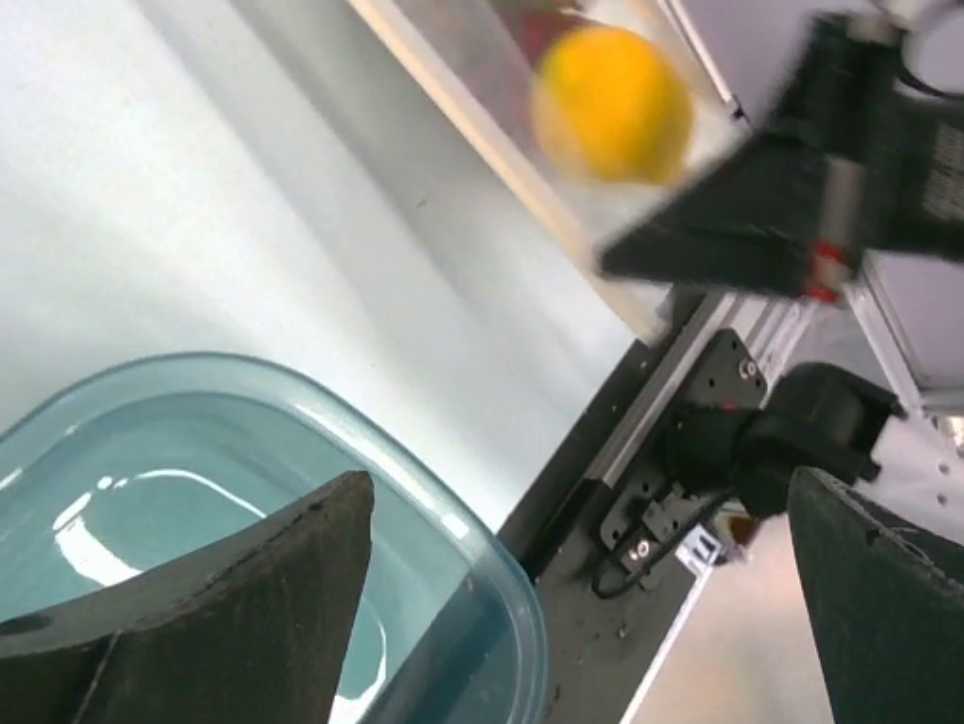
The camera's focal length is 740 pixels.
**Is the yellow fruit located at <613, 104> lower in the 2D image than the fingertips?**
No

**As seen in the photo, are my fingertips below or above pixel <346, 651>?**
Above

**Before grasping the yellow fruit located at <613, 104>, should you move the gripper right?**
Yes

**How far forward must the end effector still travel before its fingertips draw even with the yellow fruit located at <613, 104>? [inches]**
8 inches

